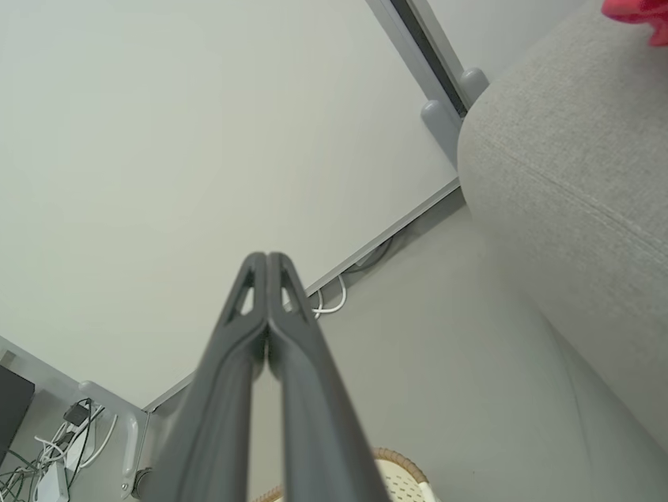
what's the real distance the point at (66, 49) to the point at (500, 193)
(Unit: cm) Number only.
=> 62
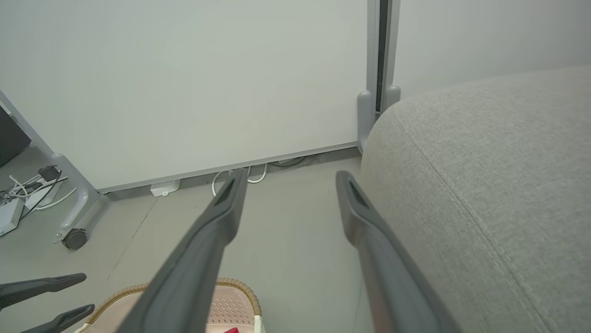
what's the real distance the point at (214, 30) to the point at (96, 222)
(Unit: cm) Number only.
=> 75
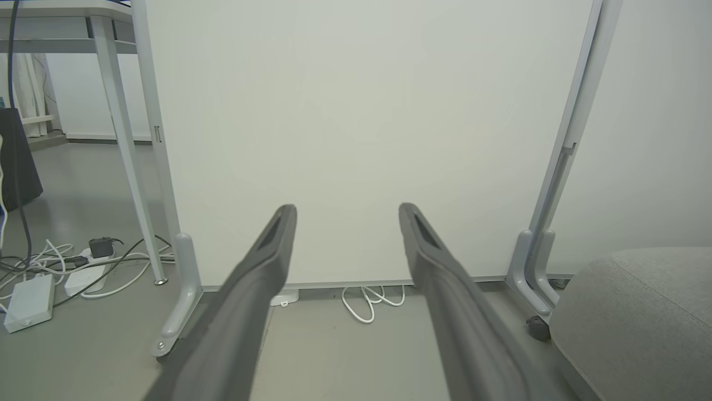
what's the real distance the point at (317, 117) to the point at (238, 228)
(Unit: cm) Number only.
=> 35
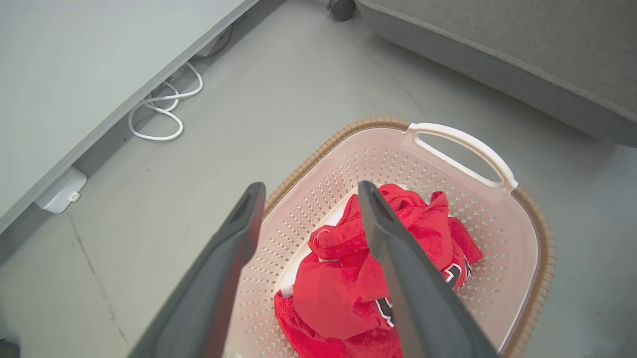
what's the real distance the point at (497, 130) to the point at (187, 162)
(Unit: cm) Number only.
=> 57
